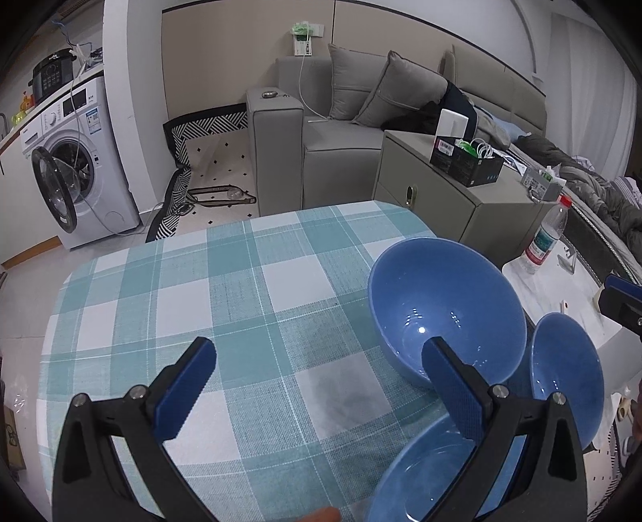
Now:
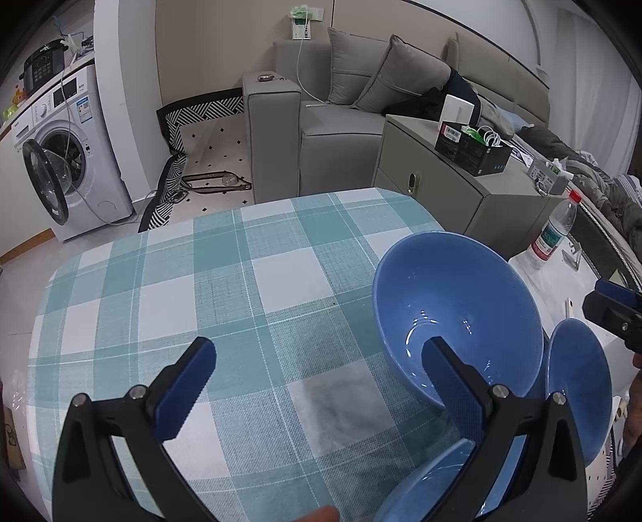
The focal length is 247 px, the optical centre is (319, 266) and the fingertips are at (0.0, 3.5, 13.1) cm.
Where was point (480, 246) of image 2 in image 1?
[466, 249]
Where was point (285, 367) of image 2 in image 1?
[293, 358]
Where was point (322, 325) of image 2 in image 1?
[326, 322]
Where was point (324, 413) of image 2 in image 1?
[327, 399]
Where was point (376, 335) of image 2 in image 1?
[374, 331]
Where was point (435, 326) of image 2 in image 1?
[426, 322]
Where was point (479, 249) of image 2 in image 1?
[465, 252]
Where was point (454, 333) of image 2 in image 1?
[446, 329]
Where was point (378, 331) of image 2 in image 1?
[376, 327]
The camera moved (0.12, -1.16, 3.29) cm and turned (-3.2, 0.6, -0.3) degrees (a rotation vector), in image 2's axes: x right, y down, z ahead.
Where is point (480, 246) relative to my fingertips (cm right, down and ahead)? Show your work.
In image 1: (466, 249)
Lens distortion: too large to triangulate
Depth ≈ 20.7 cm
Right of the camera ≈ 16.1 cm
Down from the camera ≈ -2.0 cm
From the fingertips = (right, down, depth) - fingertips = (16.1, -2.0, 20.7) - (0.0, 3.5, 13.1) = (16.1, -5.5, 7.6) cm
Between the fingers? no
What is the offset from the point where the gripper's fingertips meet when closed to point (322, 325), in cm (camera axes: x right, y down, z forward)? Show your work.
In image 1: (326, 322)
Lens distortion: small
With the camera's turn undone = (326, 322) rotated by (3.2, -0.6, 0.3) degrees = (323, 308)
Parallax in y = 308 - 325 = -17 px
Pixels from centre = 308 - 266 = 42 px
Depth = (focal length × move down - pixels from centre × move ahead) / parallax = (247 × (-1.16) - 42 × 3.29) / (-17) = (-286.52 - 138.18) / (-17) = -424.7 / (-17) = 25.0 cm
Right of the camera = (x - centre x) × depth / focal length = (322 - 319) × 25.0 / 247 = 0.3 cm
Down from the camera = (y - centre y) × depth / focal length = (325 - 266) × 25.0 / 247 = 6.0 cm
From the fingertips = (right, down, depth) - fingertips = (0.3, 6.0, 25.0) - (0.0, 3.5, 13.1) = (0.3, 2.5, 11.9) cm
Between the fingers? no
